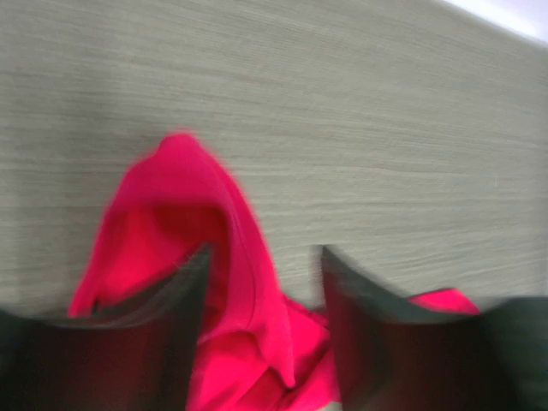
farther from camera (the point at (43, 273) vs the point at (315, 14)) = the point at (315, 14)
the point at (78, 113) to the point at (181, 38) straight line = 9.1 cm
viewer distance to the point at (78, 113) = 21.8 cm
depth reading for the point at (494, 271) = 46.5 cm
